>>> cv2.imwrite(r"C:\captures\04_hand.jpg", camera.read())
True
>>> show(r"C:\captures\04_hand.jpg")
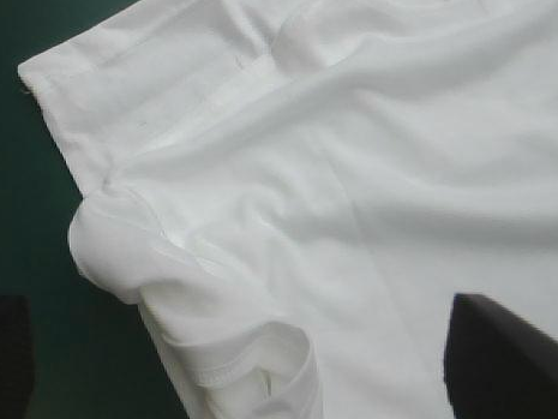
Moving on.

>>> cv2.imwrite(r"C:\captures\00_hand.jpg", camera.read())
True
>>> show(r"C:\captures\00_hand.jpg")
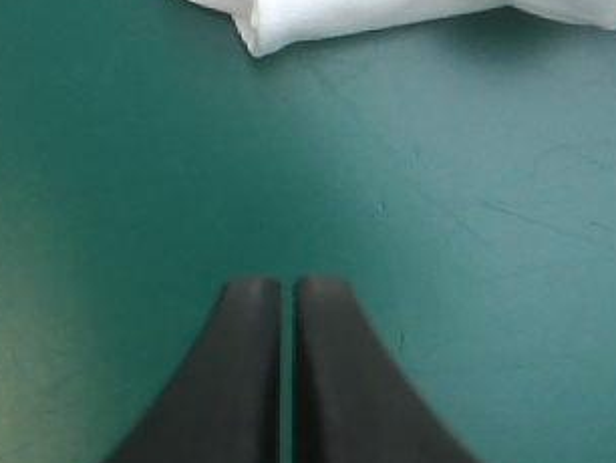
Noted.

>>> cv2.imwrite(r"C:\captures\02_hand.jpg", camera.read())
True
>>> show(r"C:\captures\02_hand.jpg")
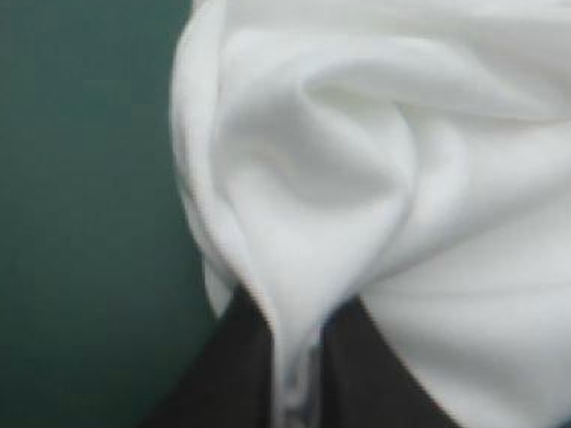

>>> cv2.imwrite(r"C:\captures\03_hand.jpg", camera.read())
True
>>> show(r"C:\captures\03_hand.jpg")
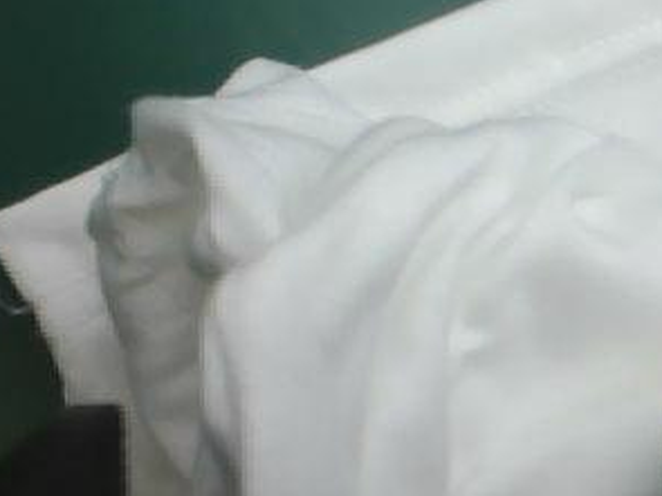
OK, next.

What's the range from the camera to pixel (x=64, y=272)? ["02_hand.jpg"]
7.2 in
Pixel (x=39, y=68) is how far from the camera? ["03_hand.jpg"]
7.5 in
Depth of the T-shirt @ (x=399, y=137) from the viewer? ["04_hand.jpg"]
13.3 in
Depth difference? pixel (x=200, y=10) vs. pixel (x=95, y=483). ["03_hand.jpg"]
3.1 in
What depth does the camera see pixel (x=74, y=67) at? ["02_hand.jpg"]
7.7 in
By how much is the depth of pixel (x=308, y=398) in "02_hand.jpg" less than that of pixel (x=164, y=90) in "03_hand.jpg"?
3.1 in
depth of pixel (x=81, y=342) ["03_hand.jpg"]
7.3 in
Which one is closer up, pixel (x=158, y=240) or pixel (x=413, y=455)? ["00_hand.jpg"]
Pixel (x=413, y=455)
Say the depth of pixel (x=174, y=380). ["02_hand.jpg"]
7.1 in
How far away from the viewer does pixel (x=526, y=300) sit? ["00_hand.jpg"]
12.8 in
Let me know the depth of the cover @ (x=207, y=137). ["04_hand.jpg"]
13.1 in
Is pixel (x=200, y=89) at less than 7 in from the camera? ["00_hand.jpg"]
Nope
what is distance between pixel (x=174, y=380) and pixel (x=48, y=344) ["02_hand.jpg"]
1.2 in
